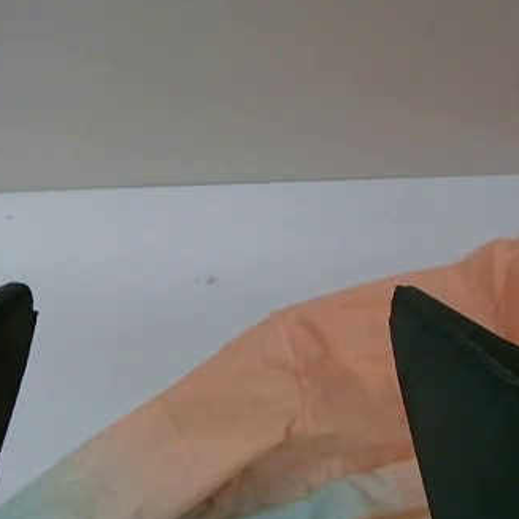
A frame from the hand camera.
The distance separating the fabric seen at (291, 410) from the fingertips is 41 cm.
